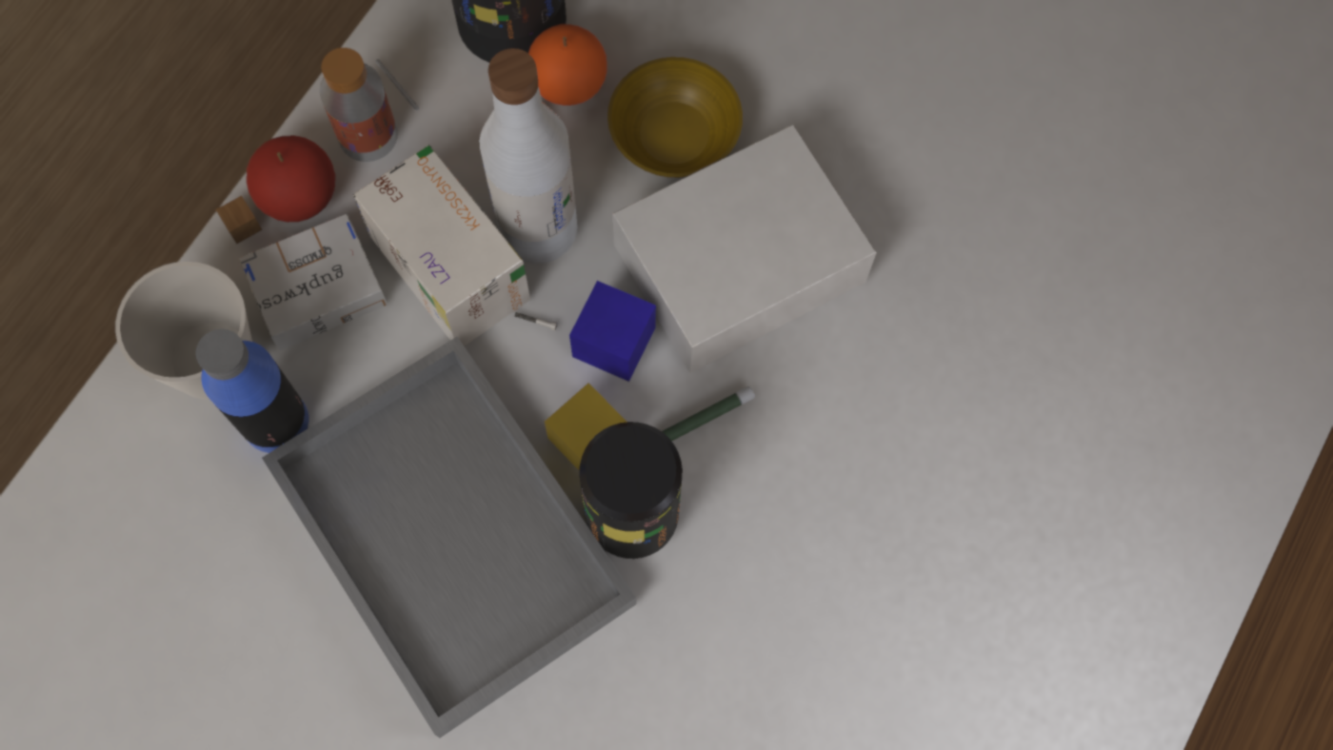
The can at 631,488 has a depth from the camera of 0.941 meters.
The Euclidean distance from the can at 631,488 to the bowl at 674,116 measures 0.352 meters.
The depth of the point at 891,231 is 1.136 meters.
